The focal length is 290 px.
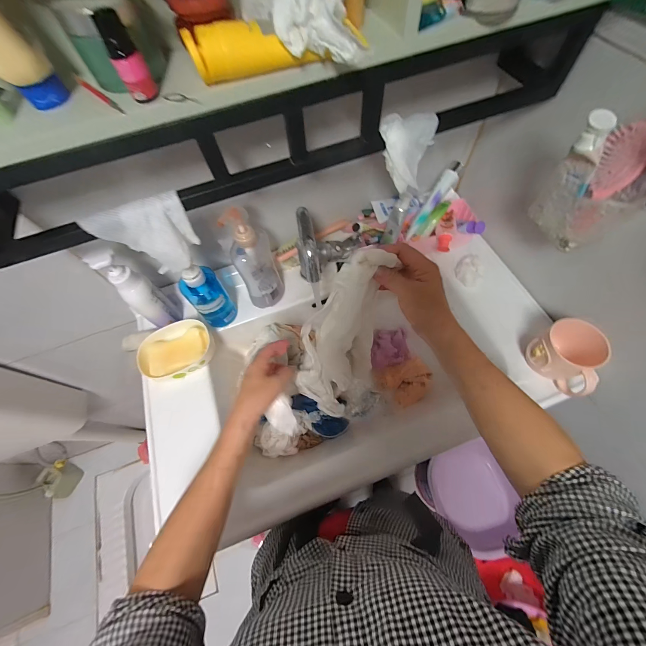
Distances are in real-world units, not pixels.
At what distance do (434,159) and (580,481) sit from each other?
0.61 m

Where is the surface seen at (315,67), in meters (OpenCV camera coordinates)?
(-0.008, -0.256, 0.289)

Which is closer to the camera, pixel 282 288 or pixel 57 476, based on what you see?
pixel 282 288

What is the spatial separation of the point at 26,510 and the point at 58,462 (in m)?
0.33

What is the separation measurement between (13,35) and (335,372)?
49.6 centimetres

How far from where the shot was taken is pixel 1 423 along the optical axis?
0.80m

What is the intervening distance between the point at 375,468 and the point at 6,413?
3.320 ft

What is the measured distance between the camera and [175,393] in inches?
22.32

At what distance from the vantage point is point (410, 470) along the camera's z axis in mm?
1246

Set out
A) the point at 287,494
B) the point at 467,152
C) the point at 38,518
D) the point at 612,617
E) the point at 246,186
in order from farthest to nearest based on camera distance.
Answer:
1. the point at 38,518
2. the point at 467,152
3. the point at 287,494
4. the point at 246,186
5. the point at 612,617

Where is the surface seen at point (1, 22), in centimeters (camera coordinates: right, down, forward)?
(-25.5, -23.8, 22.9)

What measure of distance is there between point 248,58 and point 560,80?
429 millimetres

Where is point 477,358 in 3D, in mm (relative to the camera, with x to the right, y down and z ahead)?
(160, 37, 299)

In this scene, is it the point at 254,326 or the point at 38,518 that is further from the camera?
the point at 38,518

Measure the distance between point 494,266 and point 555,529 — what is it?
0.51 metres

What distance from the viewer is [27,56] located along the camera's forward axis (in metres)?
0.25

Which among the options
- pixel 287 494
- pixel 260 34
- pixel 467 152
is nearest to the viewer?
pixel 260 34

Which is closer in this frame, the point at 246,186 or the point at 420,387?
the point at 246,186

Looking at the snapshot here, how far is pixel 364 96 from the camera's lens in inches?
13.41

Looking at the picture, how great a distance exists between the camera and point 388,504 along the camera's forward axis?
547 mm

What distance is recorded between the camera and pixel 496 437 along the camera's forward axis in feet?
0.98

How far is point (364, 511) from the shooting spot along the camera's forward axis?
17.63 inches

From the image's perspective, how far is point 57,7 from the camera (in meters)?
0.24
